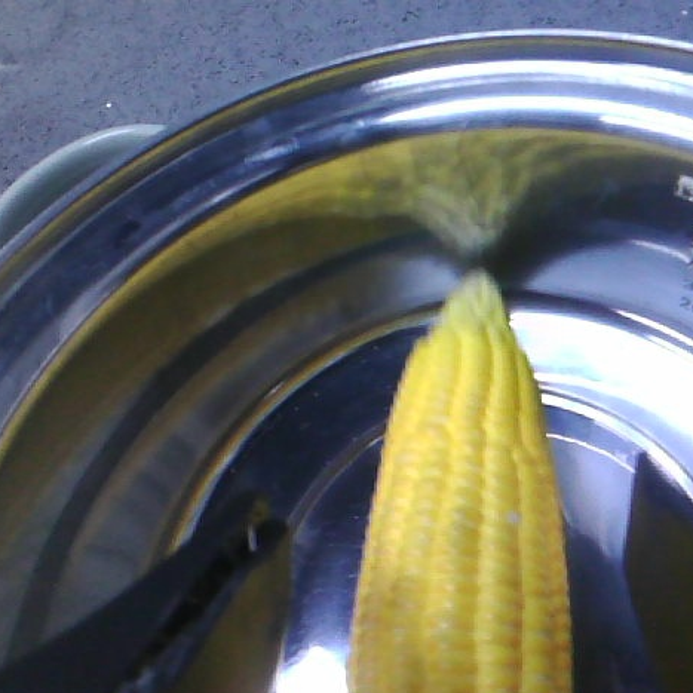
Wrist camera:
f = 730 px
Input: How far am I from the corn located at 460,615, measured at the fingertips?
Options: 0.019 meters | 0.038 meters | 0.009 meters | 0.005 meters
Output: 0.019 meters
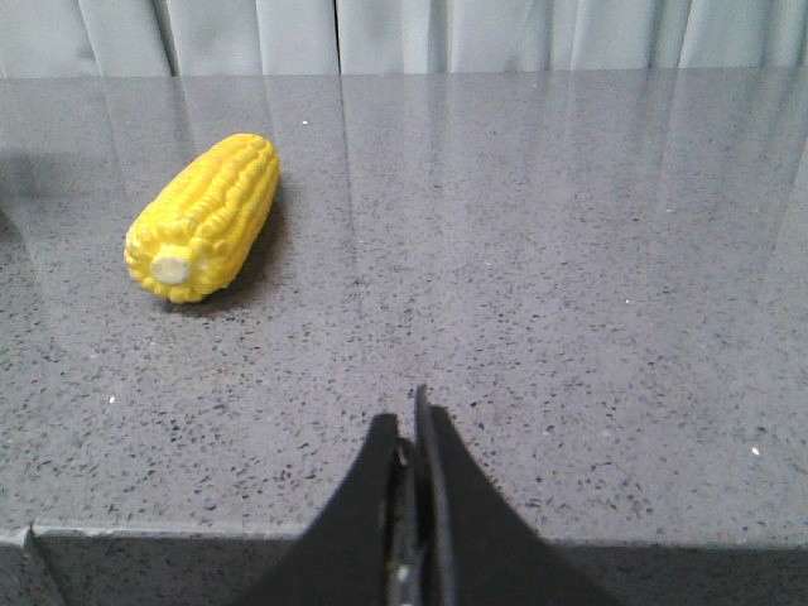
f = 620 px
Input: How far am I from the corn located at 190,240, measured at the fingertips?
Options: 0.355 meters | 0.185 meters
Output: 0.185 meters
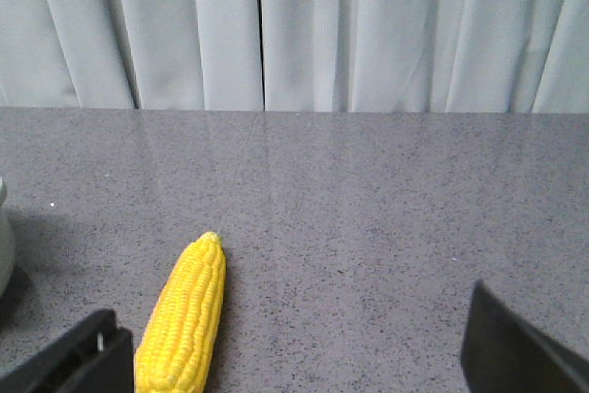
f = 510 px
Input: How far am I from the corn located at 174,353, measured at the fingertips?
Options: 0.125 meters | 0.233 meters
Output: 0.233 meters
